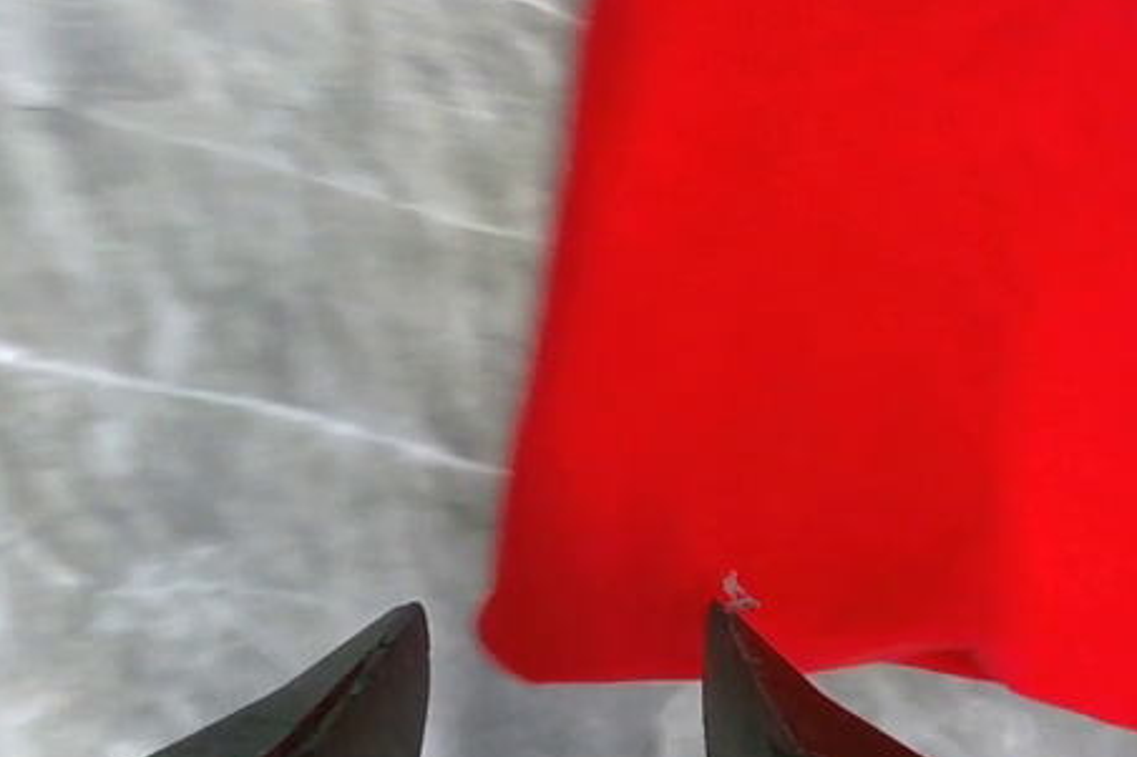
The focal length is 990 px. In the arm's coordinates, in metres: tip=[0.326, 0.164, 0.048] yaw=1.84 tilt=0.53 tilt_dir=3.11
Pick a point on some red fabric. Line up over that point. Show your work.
Red fabric: pixel (964, 313)
Where the gripper would land: (552, 598)
Error right in the picture ≈ 0.070 m
Error up in the picture ≈ 0.042 m
Picture right, in the arm's axes = (cos(yaw), sin(yaw)) = (cos(1.84), sin(1.84)) = (-0.266, 0.964)
Picture up, in the arm's axes = (-sin(yaw), cos(yaw)) = (-0.964, -0.266)
Move = error right * picture right + error up * picture up = 0.070 * (-0.266, 0.964) + 0.042 * (-0.964, -0.266) = (-0.059, 0.056) m
New position = tip + move = (0.326, 0.164) + (-0.059, 0.056) = (0.267, 0.220) m
Distance to move = sqrt((-0.059)^2 + 0.056^2) = 0.081 m
Lined up to begin with (within 0.02 m)? 0.081 >= 0.02, so no
